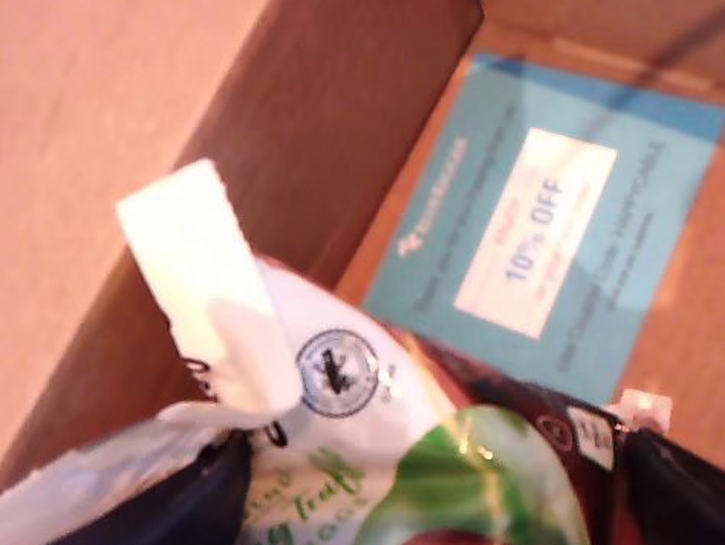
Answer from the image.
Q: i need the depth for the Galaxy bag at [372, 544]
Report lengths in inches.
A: 4.0 in
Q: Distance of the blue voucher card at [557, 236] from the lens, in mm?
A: 154 mm
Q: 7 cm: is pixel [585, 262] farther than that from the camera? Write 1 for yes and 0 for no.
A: 1
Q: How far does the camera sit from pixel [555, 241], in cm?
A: 15.4 cm
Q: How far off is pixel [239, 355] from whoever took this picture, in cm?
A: 10.4 cm
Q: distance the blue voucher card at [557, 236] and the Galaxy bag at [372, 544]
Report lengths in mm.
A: 83 mm
